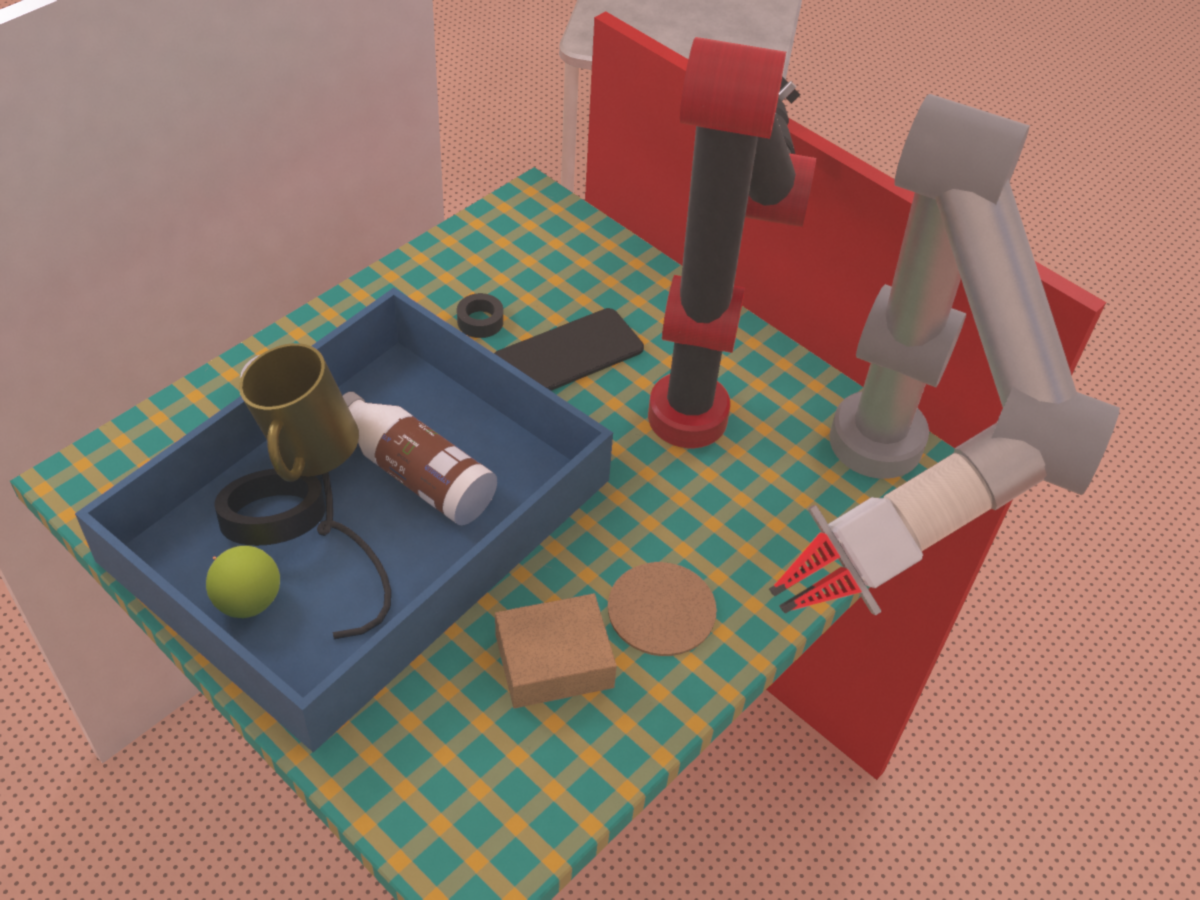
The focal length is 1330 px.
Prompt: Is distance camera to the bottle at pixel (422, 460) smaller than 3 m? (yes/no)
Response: yes

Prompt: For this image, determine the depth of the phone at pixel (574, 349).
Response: 1.45 m

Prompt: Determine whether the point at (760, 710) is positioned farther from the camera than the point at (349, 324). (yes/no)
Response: yes

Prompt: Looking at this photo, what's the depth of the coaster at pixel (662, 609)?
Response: 1.25 m

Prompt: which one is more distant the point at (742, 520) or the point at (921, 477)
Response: the point at (742, 520)

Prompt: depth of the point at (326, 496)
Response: 1.30 m

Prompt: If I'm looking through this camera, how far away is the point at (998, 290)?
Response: 1.02 m

